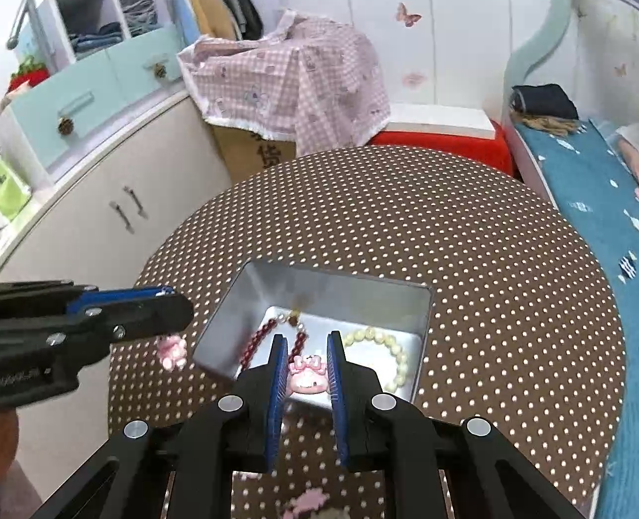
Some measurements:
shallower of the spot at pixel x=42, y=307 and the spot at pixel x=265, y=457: the spot at pixel x=265, y=457
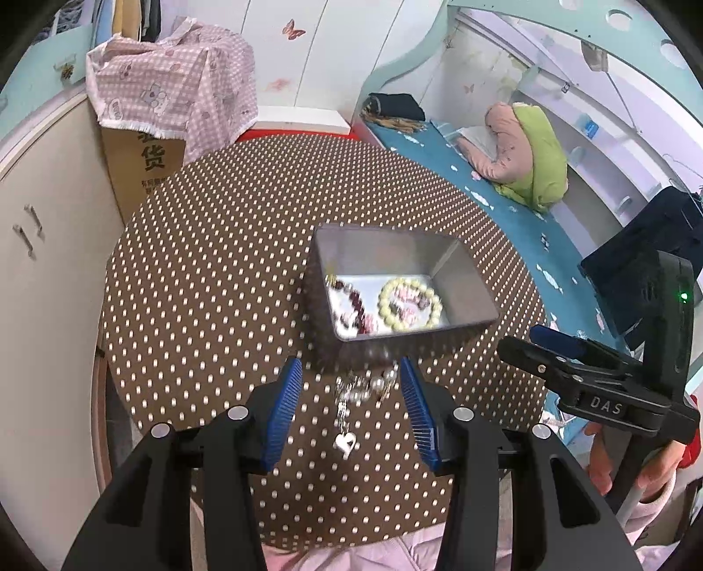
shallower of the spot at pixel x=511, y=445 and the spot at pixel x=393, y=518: the spot at pixel x=511, y=445
